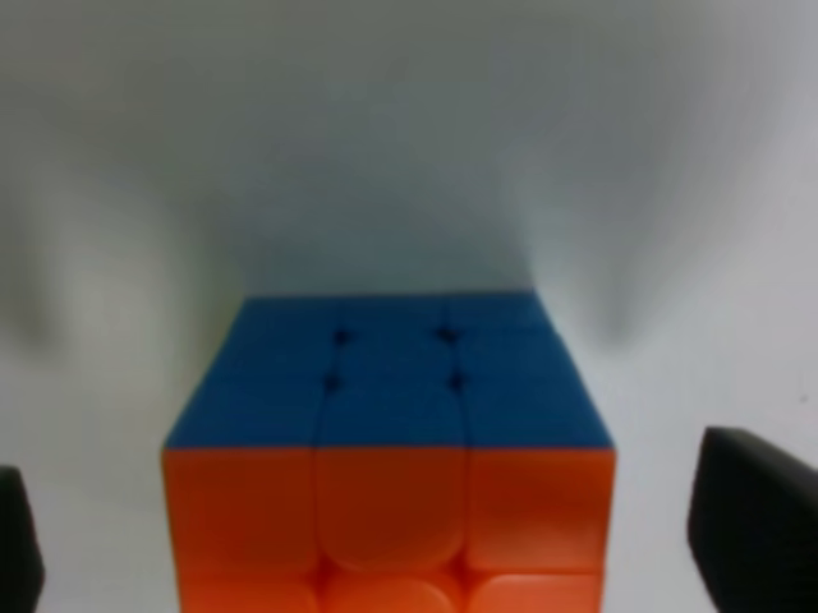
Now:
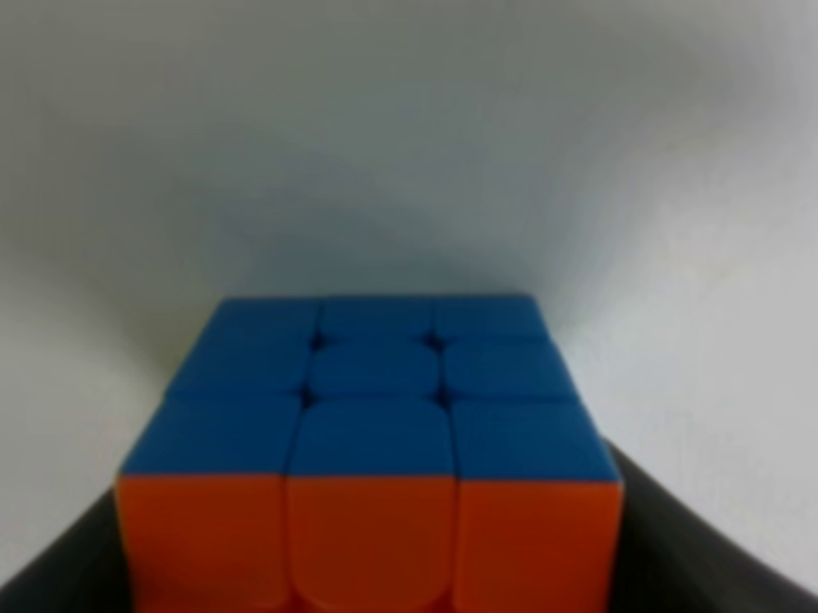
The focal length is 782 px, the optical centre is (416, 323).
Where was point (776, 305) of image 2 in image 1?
[725, 297]
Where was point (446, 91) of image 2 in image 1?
[411, 102]
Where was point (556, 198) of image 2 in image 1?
[517, 200]
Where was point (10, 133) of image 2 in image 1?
[4, 148]
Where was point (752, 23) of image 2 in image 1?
[691, 35]
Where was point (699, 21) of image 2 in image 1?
[643, 34]
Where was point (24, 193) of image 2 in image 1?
[18, 204]
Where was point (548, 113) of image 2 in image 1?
[507, 121]
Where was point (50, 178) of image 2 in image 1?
[42, 189]
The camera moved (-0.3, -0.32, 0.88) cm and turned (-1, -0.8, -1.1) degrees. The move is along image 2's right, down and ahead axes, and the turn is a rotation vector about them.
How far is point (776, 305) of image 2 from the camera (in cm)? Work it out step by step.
Same point in image 1: (725, 297)
Lens distortion: small
With the camera's turn undone = (725, 297) rotated by (1, 0.8, 1.1) degrees = (738, 289)
Disparity in x = 738 - 776 = -38 px
Pixels from centre = 738 - 416 = 322 px
Depth = (focal length × move right - pixels from centre × move ahead) / disparity = (782 × (-0.3) - 322 × 0.88) / (-38) = (-234.6 - 283.36) / (-38) = -517.96 / (-38) = 13.6 cm
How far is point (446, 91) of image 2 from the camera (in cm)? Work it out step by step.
Same point in image 1: (411, 102)
Lens distortion: small
With the camera's turn undone = (411, 102) rotated by (1, 0.8, 1.1) degrees = (426, 87)
Disparity in x = 426 - 446 = -20 px
Pixels from centre = 426 - 416 = 10 px
Depth = (focal length × move right - pixels from centre × move ahead) / disparity = (782 × (-0.3) - 10 × 0.88) / (-20) = (-234.6 - 8.8) / (-20) = -243.4 / (-20) = 12.2 cm
